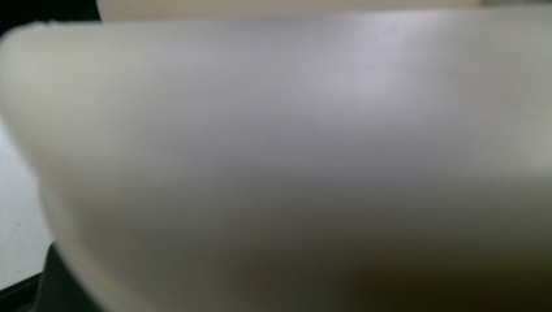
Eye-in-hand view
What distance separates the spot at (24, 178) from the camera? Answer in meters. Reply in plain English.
From where the picture was taken, the spot at (24, 178) is about 0.172 meters away.
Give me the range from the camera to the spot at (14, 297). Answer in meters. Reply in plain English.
The distance from the camera to the spot at (14, 297) is 0.116 meters.
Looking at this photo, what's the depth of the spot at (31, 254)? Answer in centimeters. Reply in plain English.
The camera sees the spot at (31, 254) at a depth of 13.4 centimeters.
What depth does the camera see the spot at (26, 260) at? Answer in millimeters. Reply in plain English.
Looking through the camera, the spot at (26, 260) is about 132 millimeters away.
